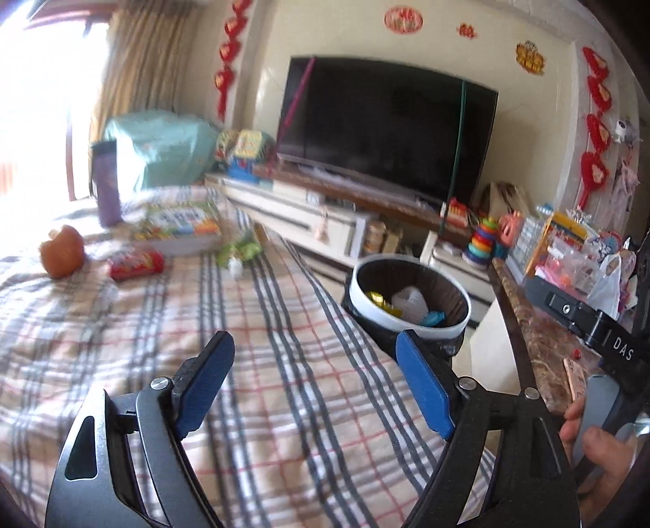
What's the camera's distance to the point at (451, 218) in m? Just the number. 1.05
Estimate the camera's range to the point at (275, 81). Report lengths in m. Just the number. 1.50
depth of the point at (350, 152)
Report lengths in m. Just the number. 1.30
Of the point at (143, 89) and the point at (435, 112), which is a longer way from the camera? point at (143, 89)
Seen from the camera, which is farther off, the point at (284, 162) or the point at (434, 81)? point at (284, 162)
